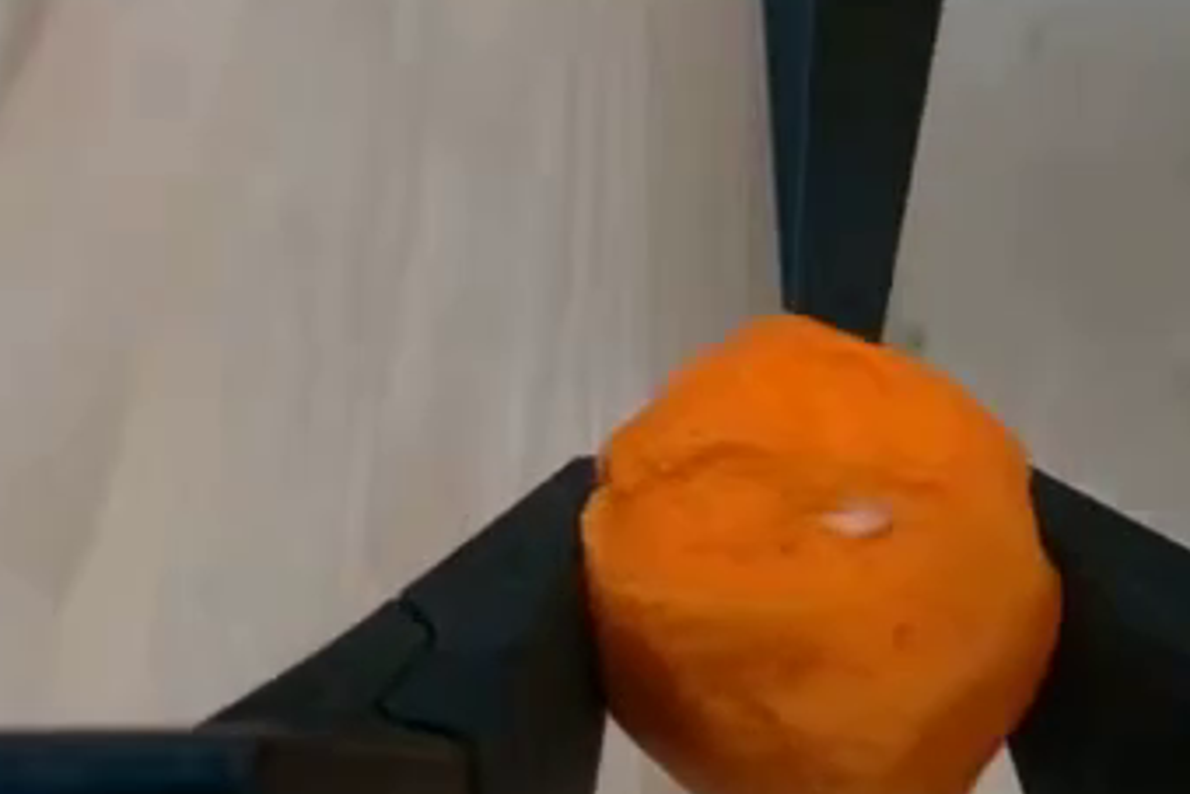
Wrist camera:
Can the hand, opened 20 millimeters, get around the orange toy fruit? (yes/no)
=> No
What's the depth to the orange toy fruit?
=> Approx. 78 millimeters
